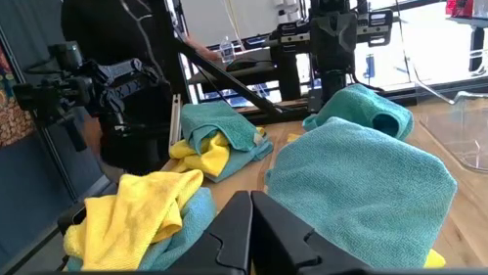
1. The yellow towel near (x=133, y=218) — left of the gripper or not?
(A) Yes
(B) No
A
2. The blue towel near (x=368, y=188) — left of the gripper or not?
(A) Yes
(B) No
B
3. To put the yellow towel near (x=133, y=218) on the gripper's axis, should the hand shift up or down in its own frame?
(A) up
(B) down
B
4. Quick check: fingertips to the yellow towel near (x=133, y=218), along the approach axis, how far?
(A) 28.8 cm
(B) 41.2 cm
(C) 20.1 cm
C
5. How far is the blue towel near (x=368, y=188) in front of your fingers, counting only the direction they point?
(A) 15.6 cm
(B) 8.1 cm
A
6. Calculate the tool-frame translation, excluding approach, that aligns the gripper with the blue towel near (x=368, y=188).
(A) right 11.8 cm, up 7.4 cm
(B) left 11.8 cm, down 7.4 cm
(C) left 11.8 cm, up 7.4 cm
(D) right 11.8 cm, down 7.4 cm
D
